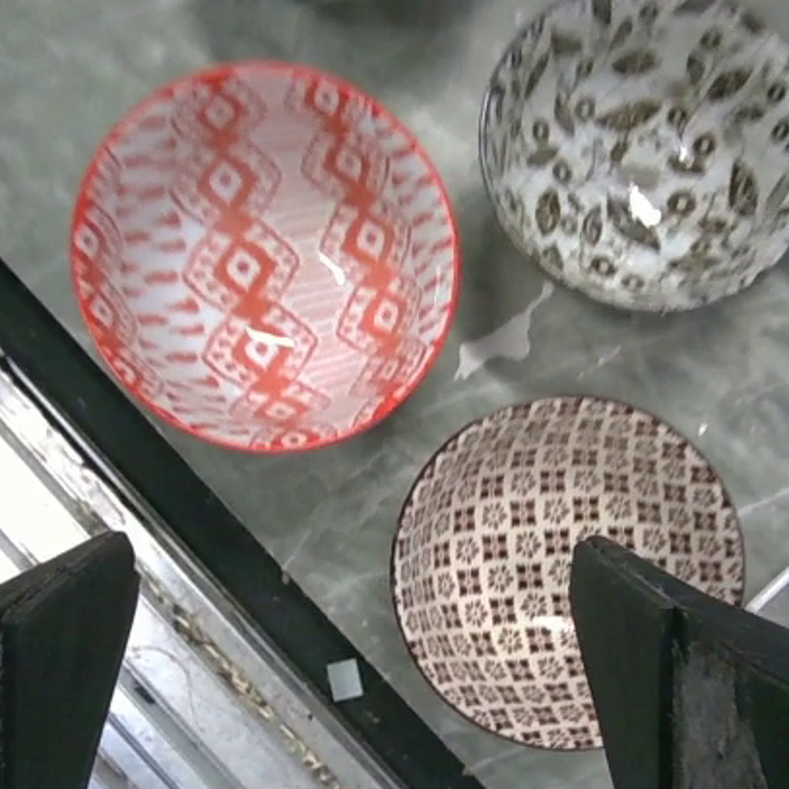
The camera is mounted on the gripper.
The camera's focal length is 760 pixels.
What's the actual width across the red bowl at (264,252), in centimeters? The red bowl at (264,252): about 11.7 centimeters.
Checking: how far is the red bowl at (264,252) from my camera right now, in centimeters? It's 27.9 centimeters away.
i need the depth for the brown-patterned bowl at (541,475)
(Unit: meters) 0.291 meters from the camera.
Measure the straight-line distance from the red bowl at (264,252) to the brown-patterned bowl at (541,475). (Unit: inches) Roughly 5.2 inches in a straight line.
